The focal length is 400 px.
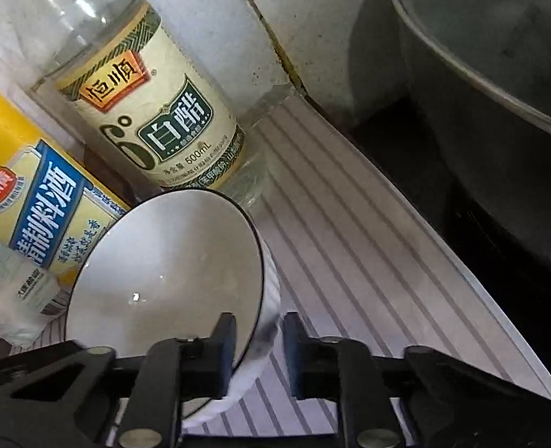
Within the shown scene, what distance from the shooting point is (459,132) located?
0.14 meters

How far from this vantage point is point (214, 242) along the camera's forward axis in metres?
0.17

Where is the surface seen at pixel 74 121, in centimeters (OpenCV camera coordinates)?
(-11.5, -5.9, 20.6)

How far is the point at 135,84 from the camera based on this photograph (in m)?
0.17

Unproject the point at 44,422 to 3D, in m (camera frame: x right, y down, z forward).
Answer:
(-0.039, 0.034, 0.054)

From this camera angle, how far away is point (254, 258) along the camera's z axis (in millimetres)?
152

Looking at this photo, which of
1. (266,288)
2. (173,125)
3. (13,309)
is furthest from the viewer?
(13,309)

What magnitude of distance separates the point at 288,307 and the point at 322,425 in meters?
0.06

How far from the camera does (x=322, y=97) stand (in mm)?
294

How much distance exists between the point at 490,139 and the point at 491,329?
85 millimetres

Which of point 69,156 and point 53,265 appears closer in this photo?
point 69,156

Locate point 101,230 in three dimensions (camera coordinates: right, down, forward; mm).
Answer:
(-99, 3, 214)

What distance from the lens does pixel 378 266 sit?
194 mm

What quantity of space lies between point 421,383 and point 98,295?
17.3 cm

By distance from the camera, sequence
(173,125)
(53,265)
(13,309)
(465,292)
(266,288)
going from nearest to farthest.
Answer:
(266,288), (465,292), (173,125), (53,265), (13,309)

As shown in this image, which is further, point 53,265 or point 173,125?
point 53,265

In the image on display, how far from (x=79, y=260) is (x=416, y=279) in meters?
0.19

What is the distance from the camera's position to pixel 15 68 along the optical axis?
174mm

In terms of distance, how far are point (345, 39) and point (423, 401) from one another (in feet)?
0.86

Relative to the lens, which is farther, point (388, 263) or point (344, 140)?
point (344, 140)

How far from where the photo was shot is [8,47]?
16.9 cm

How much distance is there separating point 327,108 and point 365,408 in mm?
267

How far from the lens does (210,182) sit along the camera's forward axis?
22.1 cm
